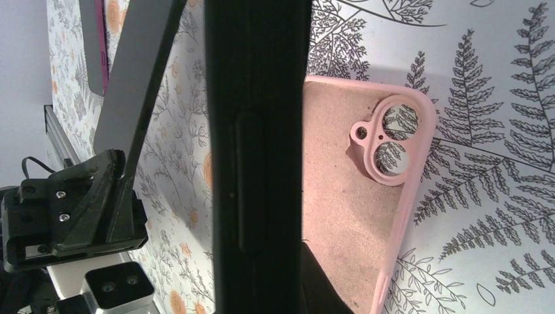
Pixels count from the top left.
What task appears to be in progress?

Possibly handling a phone and its case

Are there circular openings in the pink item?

Yes, the pink item has circular openings near one corner.

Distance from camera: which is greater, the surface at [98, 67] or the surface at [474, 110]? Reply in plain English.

Looks like the surface at [98, 67].

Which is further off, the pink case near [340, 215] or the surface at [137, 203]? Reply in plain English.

My answer is the surface at [137, 203].

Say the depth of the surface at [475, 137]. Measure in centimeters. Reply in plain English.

Its depth is about 11.0 cm.

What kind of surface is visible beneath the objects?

A white surface with a botanical pattern

